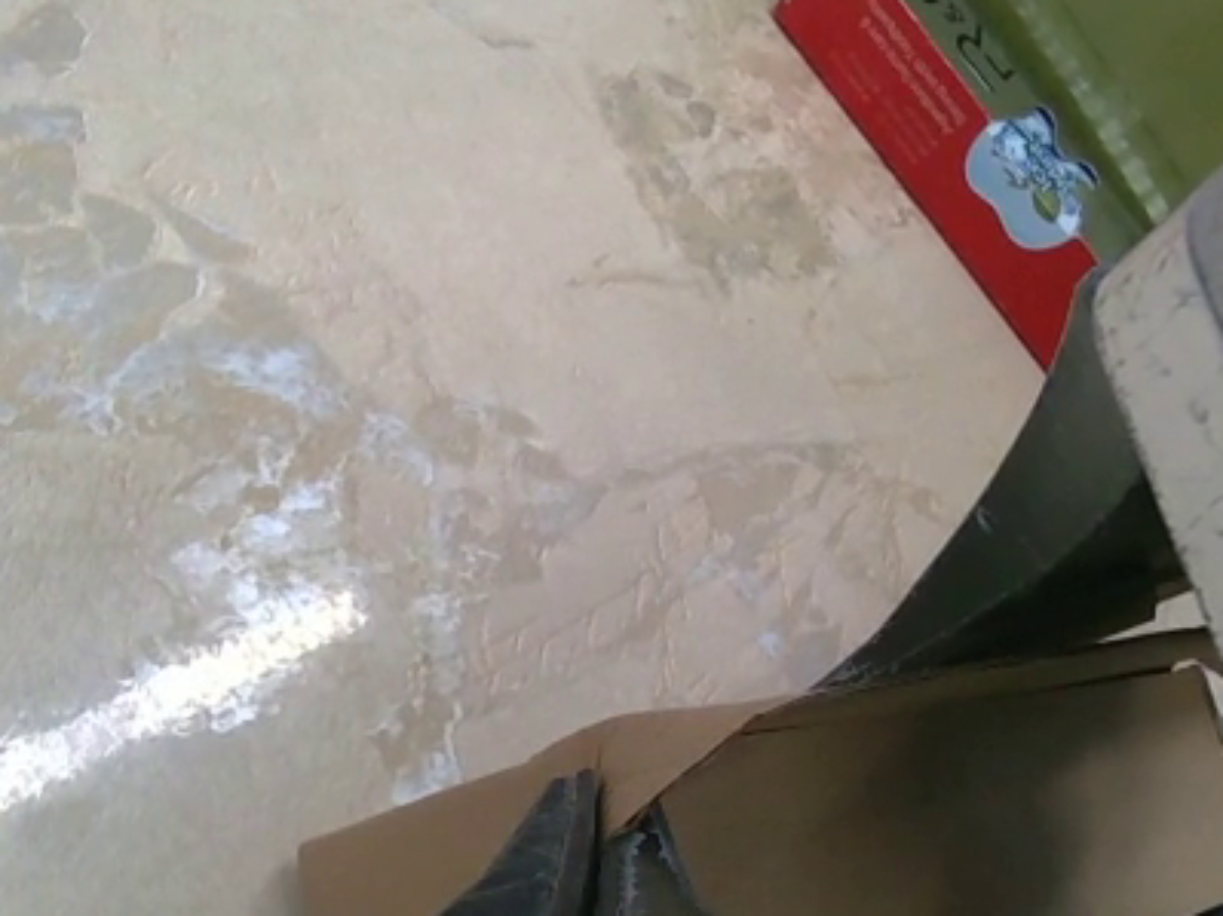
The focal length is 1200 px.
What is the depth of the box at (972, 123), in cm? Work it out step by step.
Physical size ≈ 5.6 cm
Opposite edges: (901, 179), (1027, 82)
Size in pixels = √((1027 − 901)² + (179 − 82)²) = 159 px
Depth = focal length × physical size ÷ size in pixels = 1200 × 5.6 ÷ 159 = 42.3 cm
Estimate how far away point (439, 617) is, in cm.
27.4
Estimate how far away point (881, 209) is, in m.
0.43
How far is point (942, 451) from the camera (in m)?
0.40
